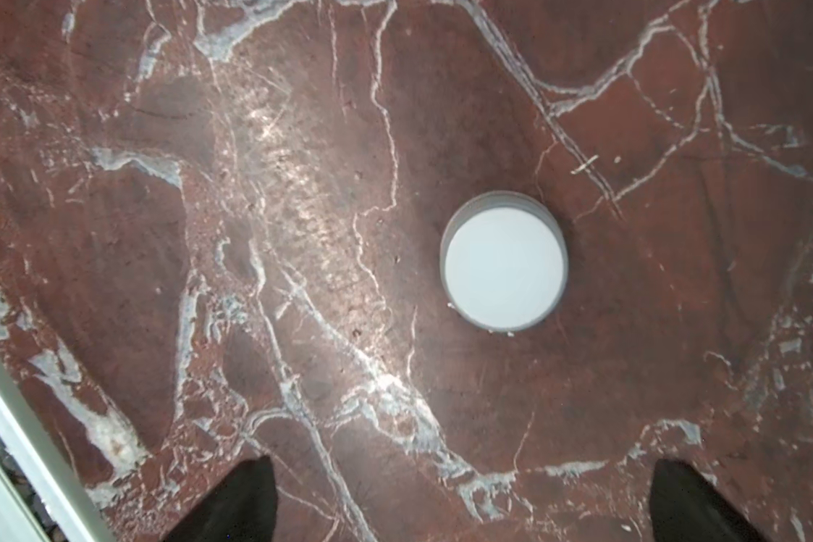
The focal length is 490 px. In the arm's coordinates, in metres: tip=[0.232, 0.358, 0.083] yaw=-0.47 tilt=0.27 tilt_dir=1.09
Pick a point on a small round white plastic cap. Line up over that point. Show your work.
Small round white plastic cap: at (505, 263)
Where the gripper would land: (460, 324)
Gap right in the picture ≈ 0.014 m
Gap up in the picture ≈ 0.025 m
Picture right, in the arm's axes = (cos(yaw), sin(yaw)) = (cos(-0.47), sin(-0.47)) = (0.892, -0.453)
Picture up, in the arm's axes = (-sin(yaw), cos(yaw)) = (0.453, 0.892)
Move = gap right · picture right + gap up · picture up = 0.014 · (0.892, -0.453) + 0.025 · (0.453, 0.892) = (0.024, 0.016) m
Target = tip + move = (0.232, 0.358) + (0.024, 0.016) = (0.256, 0.374) m
Distance to move = √(0.024² + 0.016²) = 0.029 m
Already lined up (within 0.02 m)? 0.029 ≥ 0.02, so no
